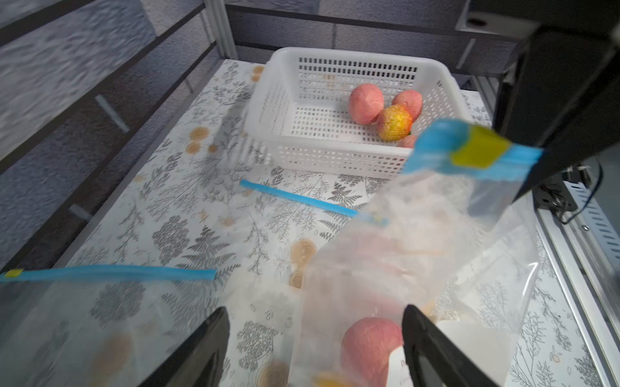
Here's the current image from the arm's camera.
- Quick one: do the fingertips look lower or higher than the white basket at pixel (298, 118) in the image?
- lower
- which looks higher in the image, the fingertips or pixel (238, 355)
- the fingertips
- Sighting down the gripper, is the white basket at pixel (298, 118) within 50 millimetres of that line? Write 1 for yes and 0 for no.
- 1
